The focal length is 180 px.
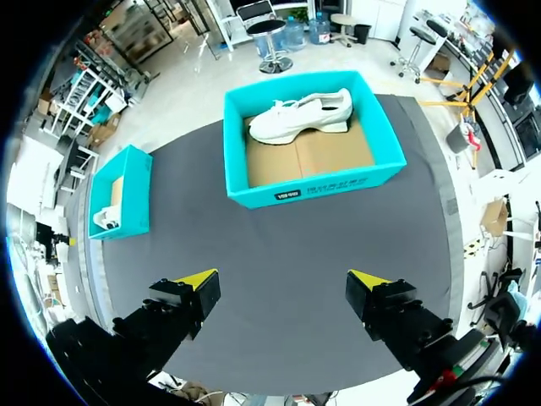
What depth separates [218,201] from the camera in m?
0.479

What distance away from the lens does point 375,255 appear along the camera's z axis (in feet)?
1.333

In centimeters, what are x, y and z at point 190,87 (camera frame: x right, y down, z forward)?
(-120.1, -155.5, 166.8)

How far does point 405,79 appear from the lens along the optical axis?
51.04 inches

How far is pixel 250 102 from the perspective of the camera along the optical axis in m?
0.442

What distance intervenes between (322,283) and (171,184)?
560mm

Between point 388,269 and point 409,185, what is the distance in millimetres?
246

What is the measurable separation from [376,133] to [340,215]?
0.237 metres

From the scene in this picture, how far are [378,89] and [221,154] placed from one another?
5.705ft

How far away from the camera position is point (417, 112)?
1.479 ft

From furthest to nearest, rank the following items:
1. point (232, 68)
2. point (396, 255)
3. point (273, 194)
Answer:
1. point (232, 68)
2. point (396, 255)
3. point (273, 194)

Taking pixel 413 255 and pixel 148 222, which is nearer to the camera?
pixel 413 255

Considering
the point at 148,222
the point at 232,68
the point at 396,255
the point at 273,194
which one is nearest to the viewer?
the point at 273,194

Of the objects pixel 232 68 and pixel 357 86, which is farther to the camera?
pixel 232 68

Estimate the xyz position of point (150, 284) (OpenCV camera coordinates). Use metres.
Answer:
(-0.483, 0.278, 0.468)

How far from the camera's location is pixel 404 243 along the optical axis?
400 mm

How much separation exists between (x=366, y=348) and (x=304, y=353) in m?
0.186

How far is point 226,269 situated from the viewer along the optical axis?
0.446m

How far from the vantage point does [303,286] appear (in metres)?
0.416

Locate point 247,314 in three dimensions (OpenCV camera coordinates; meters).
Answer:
(-0.100, 0.291, 0.419)

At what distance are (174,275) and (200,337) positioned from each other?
227 millimetres

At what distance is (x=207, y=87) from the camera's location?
1.606 metres

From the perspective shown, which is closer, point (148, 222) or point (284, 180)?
point (284, 180)
